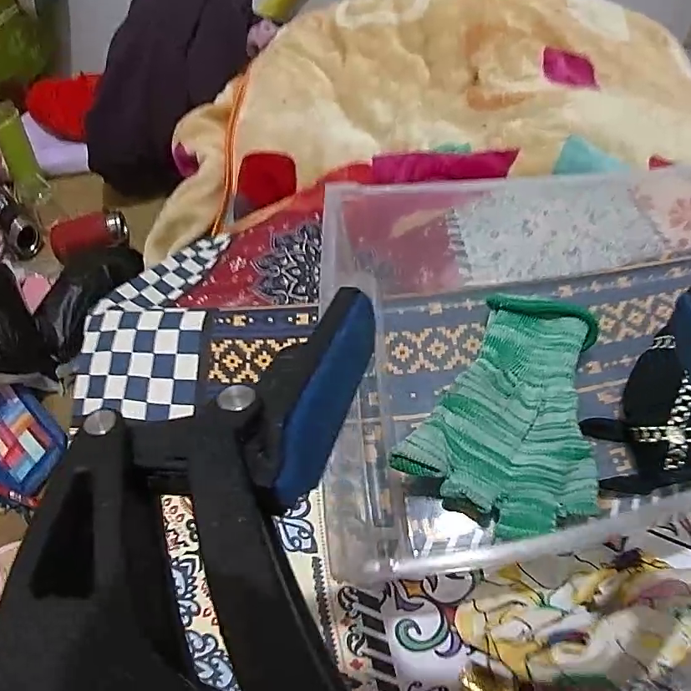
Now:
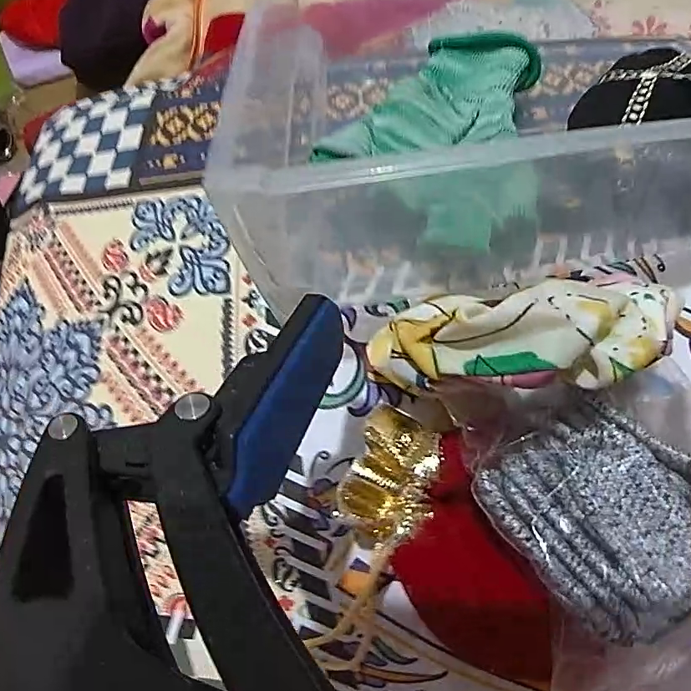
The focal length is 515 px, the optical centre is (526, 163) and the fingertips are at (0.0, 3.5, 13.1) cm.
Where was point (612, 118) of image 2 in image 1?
[664, 408]
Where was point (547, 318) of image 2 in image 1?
[615, 658]
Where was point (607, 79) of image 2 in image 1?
[657, 346]
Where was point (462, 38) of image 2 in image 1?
[521, 295]
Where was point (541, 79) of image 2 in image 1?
[597, 334]
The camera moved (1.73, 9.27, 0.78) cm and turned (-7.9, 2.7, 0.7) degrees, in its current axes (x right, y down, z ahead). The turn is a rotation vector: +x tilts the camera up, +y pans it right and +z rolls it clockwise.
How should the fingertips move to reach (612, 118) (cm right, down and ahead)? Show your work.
In image 1: (664, 408)
Lens distortion: too large to triangulate
Estimated depth ≈ 21.2 cm
Right of the camera = (x - centre x) · depth / focal length = (612 - 526) · 21.2 / 515 = 3.5 cm
Down from the camera = (y - centre y) · depth / focal length = (118 - 163) · 21.2 / 515 = -1.9 cm
From the fingertips = (right, down, depth) - fingertips = (3.5, -1.9, 21.2) - (0.0, 3.5, 13.1) = (3.5, -5.4, 8.1) cm
If I closed now, would that point be between the fingertips? no
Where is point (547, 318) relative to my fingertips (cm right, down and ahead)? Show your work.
In image 1: (615, 658)
Lens distortion: too large to triangulate
Estimated depth ≈ 10.3 cm
Right of the camera = (x - centre x) · depth / focal length = (547 - 526) · 10.3 / 515 = 0.4 cm
Down from the camera = (y - centre y) · depth / focal length = (318 - 163) · 10.3 / 515 = 3.1 cm
From the fingertips = (right, down, depth) - fingertips = (0.4, 3.1, 10.3) - (0.0, 3.5, 13.1) = (0.4, -0.4, -2.8) cm
If I closed now, would that point be between the fingertips? maybe
